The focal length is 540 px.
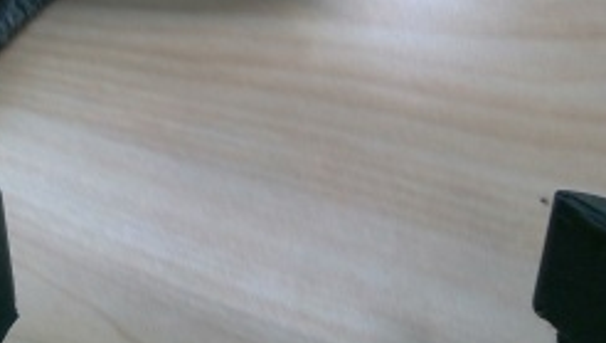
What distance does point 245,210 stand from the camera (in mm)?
134

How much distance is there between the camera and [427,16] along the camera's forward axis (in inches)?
6.85

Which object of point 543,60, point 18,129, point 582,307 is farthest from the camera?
point 543,60

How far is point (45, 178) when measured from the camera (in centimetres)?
13.2

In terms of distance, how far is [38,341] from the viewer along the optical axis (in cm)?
11.2

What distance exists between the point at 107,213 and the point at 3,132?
0.040 m

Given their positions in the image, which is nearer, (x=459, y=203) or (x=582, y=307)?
(x=582, y=307)

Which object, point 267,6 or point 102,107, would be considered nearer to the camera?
point 102,107

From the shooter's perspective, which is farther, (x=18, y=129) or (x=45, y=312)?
(x=18, y=129)

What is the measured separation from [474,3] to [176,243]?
121mm

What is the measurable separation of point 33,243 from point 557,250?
4.34 inches

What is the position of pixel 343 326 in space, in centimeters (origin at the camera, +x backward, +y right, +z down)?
(-12.2, 0.9, 3.5)

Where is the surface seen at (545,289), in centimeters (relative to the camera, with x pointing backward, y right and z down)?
(-9.2, 3.8, 1.9)

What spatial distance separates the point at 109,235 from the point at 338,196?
0.058m

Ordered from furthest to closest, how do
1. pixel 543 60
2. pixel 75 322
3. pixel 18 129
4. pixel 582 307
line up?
pixel 543 60 > pixel 18 129 > pixel 75 322 > pixel 582 307

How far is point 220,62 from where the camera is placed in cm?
15.6

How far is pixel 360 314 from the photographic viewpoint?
0.124 metres

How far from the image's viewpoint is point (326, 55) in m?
0.162

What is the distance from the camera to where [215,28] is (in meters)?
0.163

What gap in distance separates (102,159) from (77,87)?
0.086ft

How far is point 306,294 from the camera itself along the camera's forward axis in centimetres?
12.5

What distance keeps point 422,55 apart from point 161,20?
3.15 inches

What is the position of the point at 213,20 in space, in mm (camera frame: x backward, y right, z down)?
(-165, -28, -47)
